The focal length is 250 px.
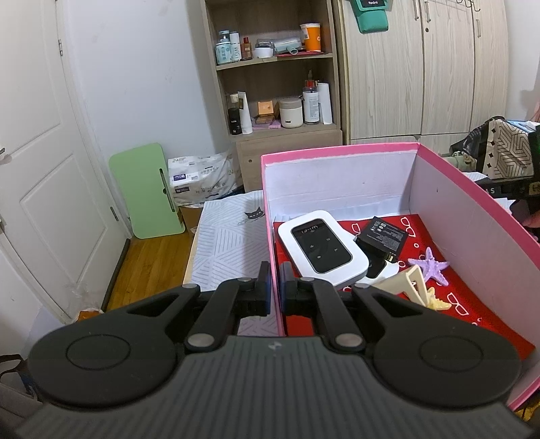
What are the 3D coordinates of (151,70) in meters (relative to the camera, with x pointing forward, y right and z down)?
(1.015, -0.615, -0.698)

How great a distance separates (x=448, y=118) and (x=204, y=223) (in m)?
1.198

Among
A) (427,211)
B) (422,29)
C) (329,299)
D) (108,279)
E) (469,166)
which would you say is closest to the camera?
(329,299)

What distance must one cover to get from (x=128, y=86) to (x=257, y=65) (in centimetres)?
67.8

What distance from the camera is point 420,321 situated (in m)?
0.061

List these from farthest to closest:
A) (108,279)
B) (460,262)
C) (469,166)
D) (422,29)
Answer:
(108,279), (469,166), (422,29), (460,262)

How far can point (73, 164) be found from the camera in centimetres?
96.7

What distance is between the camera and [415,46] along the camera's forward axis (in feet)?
2.475

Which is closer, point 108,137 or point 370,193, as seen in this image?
point 370,193

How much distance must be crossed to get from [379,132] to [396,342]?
3.490 ft

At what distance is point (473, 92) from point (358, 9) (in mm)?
740

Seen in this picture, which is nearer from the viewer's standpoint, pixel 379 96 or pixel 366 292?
pixel 366 292

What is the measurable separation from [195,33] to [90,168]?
90.8 cm

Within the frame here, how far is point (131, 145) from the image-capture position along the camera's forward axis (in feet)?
4.004

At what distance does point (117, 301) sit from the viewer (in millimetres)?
1064

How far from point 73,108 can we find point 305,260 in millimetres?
1450

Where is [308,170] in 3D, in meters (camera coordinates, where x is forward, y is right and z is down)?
(0.279, 0.038, -0.044)

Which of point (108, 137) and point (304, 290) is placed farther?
point (108, 137)

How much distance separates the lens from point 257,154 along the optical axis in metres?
1.006

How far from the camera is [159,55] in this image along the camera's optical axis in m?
0.978

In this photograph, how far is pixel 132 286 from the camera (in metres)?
1.148

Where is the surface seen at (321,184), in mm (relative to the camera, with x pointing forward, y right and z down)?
(288, 54, -30)

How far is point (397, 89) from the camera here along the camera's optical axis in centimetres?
86.5
